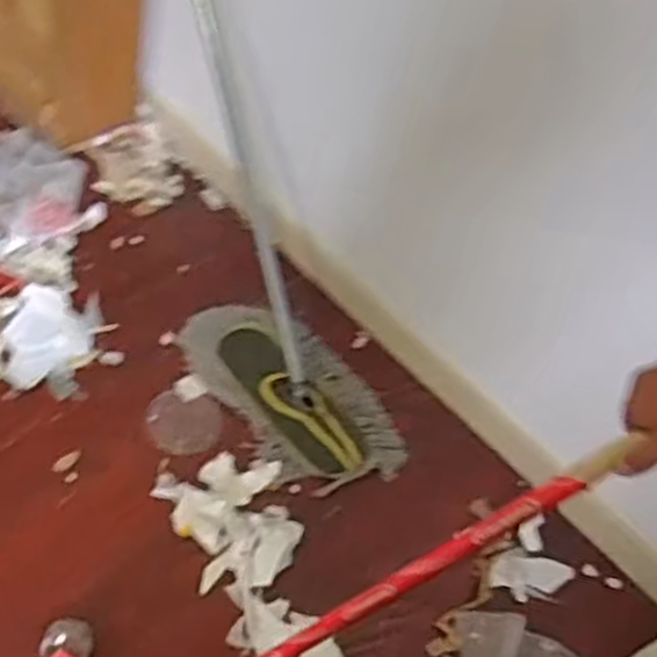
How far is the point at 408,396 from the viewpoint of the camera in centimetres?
174.4

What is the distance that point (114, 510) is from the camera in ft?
4.707

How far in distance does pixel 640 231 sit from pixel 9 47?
157.2 centimetres

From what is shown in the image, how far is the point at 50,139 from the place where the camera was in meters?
1.990

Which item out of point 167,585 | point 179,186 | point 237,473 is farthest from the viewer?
point 179,186

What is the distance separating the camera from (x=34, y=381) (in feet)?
5.113

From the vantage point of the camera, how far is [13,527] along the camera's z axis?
4.419ft

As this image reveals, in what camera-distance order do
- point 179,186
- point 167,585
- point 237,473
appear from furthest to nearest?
point 179,186, point 237,473, point 167,585

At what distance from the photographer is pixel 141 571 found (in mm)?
1371

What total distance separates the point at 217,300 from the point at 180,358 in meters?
0.161

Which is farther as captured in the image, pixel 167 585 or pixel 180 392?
pixel 180 392

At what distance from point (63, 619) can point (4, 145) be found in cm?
111.6

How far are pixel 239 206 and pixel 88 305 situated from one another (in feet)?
1.370

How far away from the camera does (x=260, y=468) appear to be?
1536mm

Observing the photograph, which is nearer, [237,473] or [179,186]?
[237,473]

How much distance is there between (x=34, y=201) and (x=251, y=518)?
84.1 centimetres

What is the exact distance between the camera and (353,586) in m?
1.476

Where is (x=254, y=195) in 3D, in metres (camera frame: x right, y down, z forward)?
(-0.163, -0.272, 1.875)

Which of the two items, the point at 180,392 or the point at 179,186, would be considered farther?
the point at 179,186

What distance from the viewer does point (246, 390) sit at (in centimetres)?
164.1

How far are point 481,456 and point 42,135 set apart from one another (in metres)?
1.197

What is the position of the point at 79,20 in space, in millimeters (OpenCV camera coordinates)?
(-561, -680, 1970)

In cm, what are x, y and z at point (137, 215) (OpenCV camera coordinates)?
(-41.5, -23.9, 187.7)
